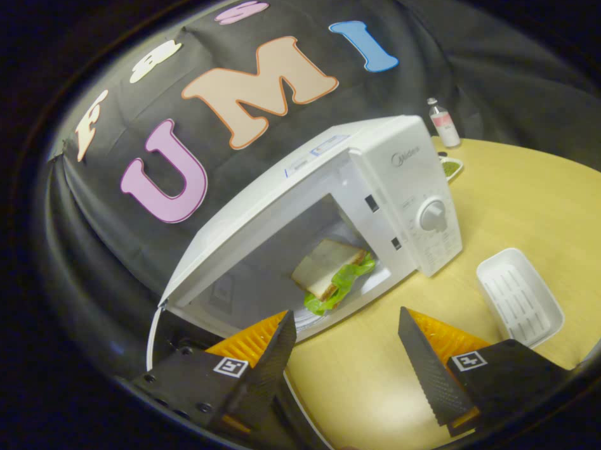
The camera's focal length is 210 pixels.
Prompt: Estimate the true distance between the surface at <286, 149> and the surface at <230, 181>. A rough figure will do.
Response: roughly 183 mm

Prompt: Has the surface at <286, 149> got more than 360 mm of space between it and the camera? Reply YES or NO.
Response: YES

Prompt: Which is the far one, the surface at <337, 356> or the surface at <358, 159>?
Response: the surface at <337, 356>

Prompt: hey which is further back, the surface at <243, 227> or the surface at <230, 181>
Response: the surface at <230, 181>

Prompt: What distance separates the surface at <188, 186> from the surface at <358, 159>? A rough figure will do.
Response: roughly 518 mm

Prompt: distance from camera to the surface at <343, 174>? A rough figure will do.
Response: roughly 196 mm

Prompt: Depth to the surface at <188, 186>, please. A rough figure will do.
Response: roughly 514 mm

